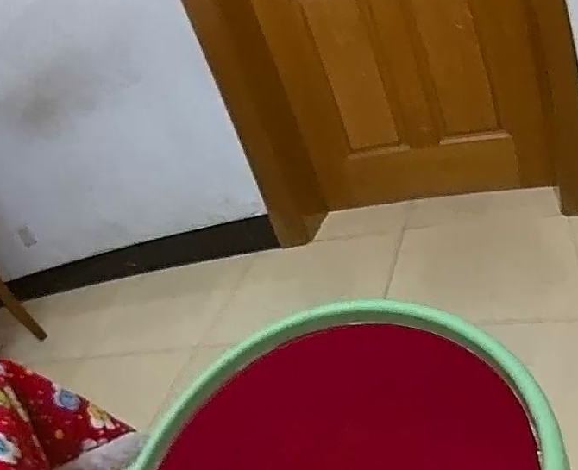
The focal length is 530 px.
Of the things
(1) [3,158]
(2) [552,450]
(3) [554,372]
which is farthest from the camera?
(1) [3,158]

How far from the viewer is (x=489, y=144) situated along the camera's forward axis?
1577 mm

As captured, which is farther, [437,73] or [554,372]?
[437,73]

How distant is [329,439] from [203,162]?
1.448 m

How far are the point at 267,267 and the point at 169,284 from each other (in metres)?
0.389

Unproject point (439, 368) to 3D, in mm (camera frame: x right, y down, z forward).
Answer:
(88, 75, 294)

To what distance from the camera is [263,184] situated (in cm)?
167.2

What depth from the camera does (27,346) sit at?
185.8 cm

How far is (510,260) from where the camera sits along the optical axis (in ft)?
4.189

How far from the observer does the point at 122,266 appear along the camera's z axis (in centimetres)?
201.5

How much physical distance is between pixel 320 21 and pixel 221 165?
554 mm

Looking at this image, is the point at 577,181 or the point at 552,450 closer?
the point at 552,450

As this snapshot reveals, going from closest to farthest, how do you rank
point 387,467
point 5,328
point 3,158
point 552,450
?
1. point 552,450
2. point 387,467
3. point 3,158
4. point 5,328

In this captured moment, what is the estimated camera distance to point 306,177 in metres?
1.779

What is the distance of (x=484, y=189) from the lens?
1.648 metres

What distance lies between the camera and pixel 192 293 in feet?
5.586

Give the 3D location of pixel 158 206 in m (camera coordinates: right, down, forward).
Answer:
(-0.456, -0.112, 1.852)

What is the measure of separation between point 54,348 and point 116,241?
1.545 feet

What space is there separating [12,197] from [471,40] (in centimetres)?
179.9

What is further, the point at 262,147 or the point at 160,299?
the point at 160,299

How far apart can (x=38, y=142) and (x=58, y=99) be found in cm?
21.6

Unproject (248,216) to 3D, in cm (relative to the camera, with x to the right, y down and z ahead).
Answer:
(-13.0, -6.1, 175.8)

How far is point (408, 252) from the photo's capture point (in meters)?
1.472
